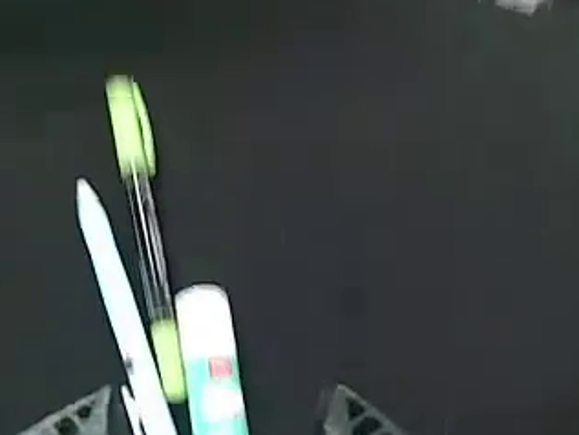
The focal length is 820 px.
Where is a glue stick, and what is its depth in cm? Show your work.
Location: (214, 417)
Edge pixels: (189, 412), (243, 403)
Span in pixels = √((243 - 189)² + (412 - 403)²) = 55 px
Actual span ≈ 1.9 cm
Distance = focal length · actual span / span in pixels = 820 · 1.9 / 55 = 28.3 cm
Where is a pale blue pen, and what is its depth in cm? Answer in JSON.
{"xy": [115, 297], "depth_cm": 30.2}
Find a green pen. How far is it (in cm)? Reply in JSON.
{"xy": [132, 150], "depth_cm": 31.9}
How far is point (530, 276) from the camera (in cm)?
31.7
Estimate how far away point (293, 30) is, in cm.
35.1
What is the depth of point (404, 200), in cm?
32.5
